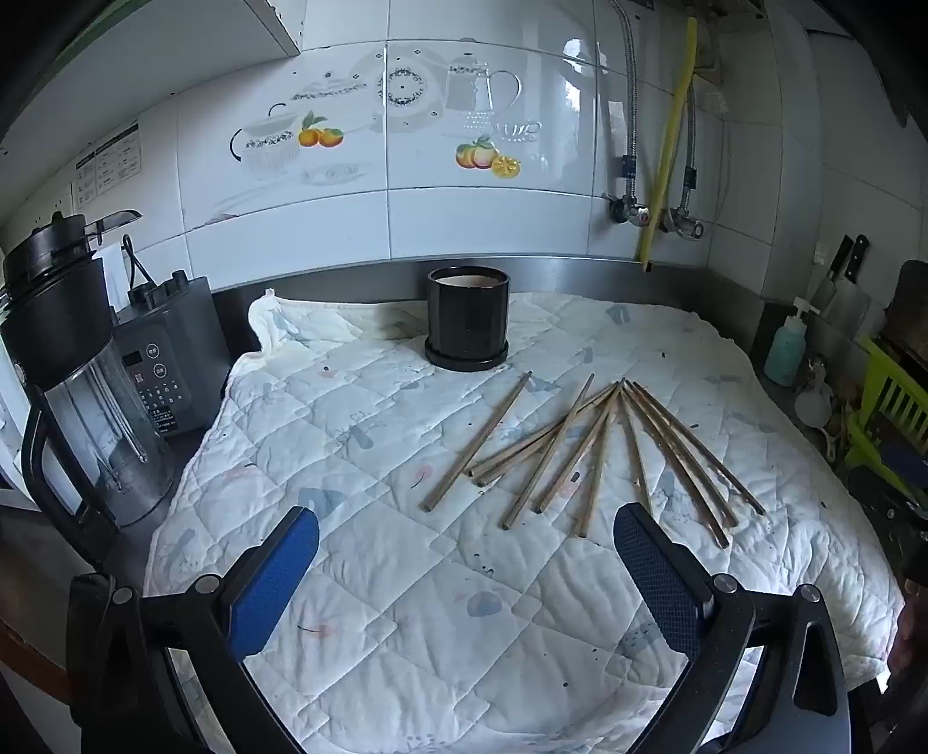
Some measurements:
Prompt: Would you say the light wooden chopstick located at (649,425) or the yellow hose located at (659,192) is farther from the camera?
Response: yellow hose

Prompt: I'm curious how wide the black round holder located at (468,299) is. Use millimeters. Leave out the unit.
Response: 97

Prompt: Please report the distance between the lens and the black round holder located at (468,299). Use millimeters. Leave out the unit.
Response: 396

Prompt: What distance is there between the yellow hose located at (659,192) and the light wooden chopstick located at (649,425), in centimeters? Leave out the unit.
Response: 43.8

